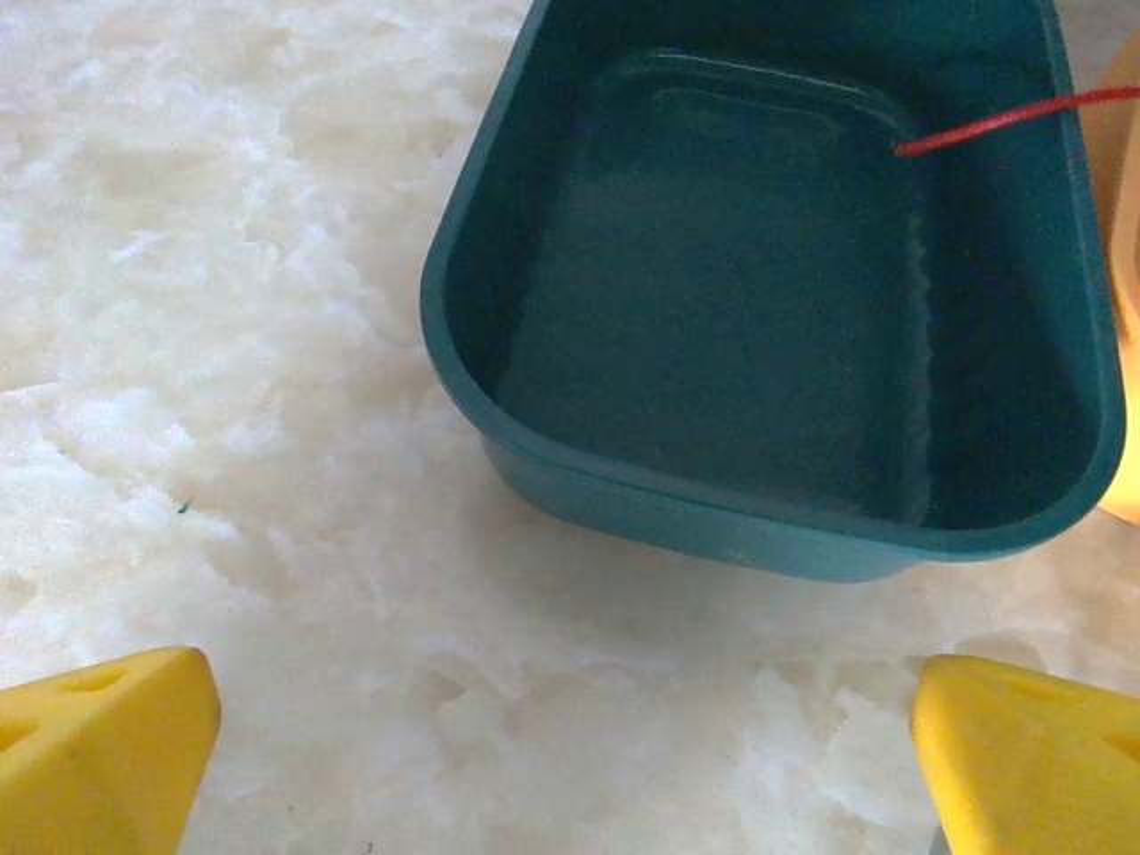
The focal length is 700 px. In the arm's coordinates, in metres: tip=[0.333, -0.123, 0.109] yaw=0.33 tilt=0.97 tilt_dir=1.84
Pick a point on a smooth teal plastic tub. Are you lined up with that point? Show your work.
Smooth teal plastic tub: pixel (734, 333)
Spot straight below the gripper: (529, 752)
Error right in the picture ~ 0.067 m
Error up in the picture ~ 0.130 m
Picture right, in the arm's axes = (cos(yaw), sin(yaw)) = (cos(0.33), sin(0.33)) = (0.946, 0.324)
Picture up, in the arm's axes = (-sin(yaw), cos(yaw)) = (-0.324, 0.946)
Move = error right * picture right + error up * picture up = 0.067 * (0.946, 0.324) + 0.130 * (-0.324, 0.946) = (0.021, 0.145) m
New position = tip + move = (0.333, -0.123) + (0.021, 0.145) = (0.354, 0.022) m
Length of the move = sqrt(0.021**2 + 0.145**2) = 0.147 m
Lined up (within 0.02 m)? 0.147 >= 0.02, so no
